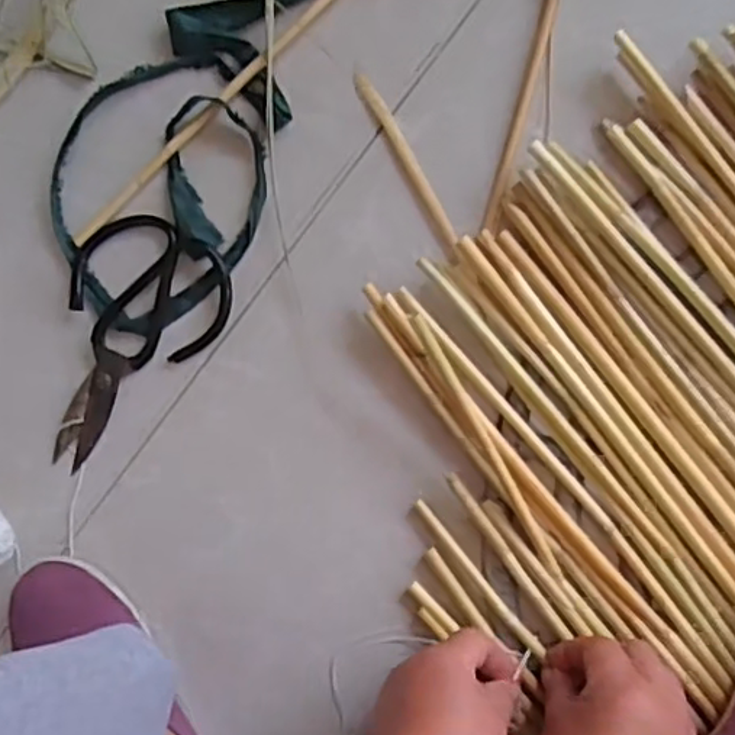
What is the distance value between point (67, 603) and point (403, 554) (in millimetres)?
215

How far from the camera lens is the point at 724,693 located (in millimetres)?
495

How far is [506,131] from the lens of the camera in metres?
0.527

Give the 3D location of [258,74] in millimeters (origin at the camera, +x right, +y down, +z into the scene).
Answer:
(-69, -185, 542)

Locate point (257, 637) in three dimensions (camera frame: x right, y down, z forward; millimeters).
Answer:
(-71, 174, 534)

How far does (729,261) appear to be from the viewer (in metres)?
0.510

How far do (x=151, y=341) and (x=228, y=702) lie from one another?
0.240 metres

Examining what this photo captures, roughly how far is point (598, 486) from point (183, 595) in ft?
0.892

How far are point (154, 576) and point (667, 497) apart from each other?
1.067ft

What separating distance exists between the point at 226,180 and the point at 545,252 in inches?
8.12

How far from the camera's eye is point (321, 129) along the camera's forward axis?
53.9 centimetres

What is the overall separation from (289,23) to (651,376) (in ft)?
1.017

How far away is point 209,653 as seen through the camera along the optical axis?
53.9 cm

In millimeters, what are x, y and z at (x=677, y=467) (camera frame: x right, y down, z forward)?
(183, 60, 511)

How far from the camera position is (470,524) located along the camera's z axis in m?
0.520

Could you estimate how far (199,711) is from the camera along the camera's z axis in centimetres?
53.6

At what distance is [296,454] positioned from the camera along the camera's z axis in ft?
1.767

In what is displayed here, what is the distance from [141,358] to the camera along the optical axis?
0.545 m
